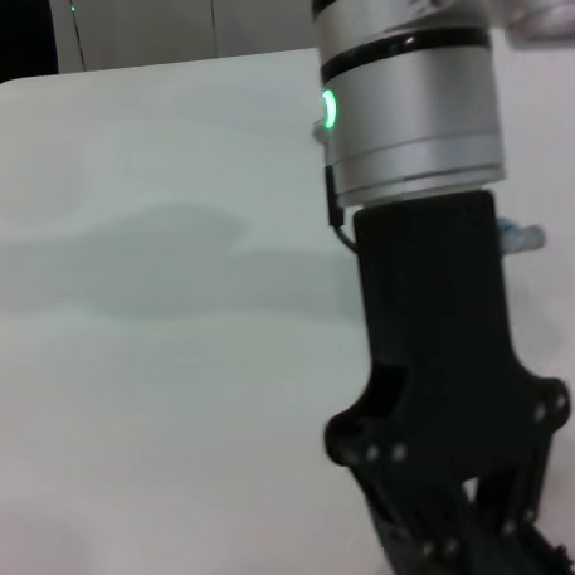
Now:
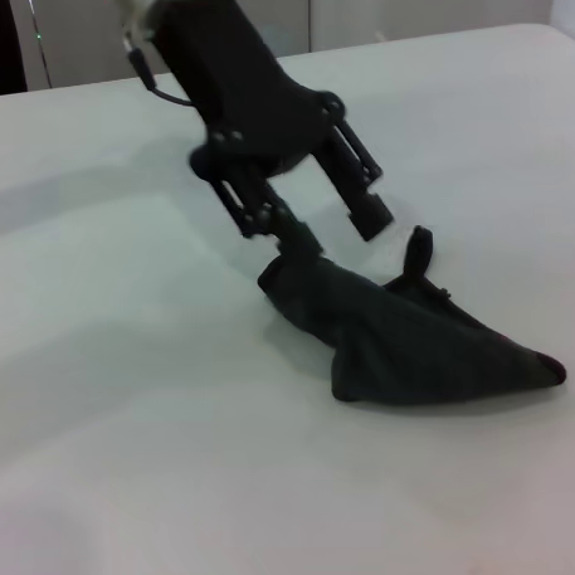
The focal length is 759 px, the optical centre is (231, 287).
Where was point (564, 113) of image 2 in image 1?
out of view
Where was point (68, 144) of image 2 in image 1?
[90, 132]
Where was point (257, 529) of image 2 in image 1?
[254, 547]
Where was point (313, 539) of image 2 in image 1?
[311, 561]
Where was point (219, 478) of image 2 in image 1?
[220, 491]
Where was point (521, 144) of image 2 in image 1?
[553, 153]
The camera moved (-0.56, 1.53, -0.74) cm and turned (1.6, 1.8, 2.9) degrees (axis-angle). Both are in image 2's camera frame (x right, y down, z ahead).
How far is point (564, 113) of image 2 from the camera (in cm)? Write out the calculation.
Match in image 1: out of view, so can't triangulate
Estimated depth ≈ 63.7 cm
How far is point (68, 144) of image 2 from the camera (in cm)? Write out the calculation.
Match in image 1: (90, 132)
Lens distortion: small
Without the rotation = (90, 132) rotated by (-1.6, -1.8, -2.9) degrees = (59, 161)
Parallax in y = 161 − 144 = 17 px
Pixels from centre = 161 − 287 = -126 px
Depth = (focal length × move down − pixels from centre × move ahead) / parallax = (759 × 1.53 − (-126) × (-0.74)) / 17 = (1161.27 − 93.24) / 17 = 1068.03 / 17 = 62.8 cm
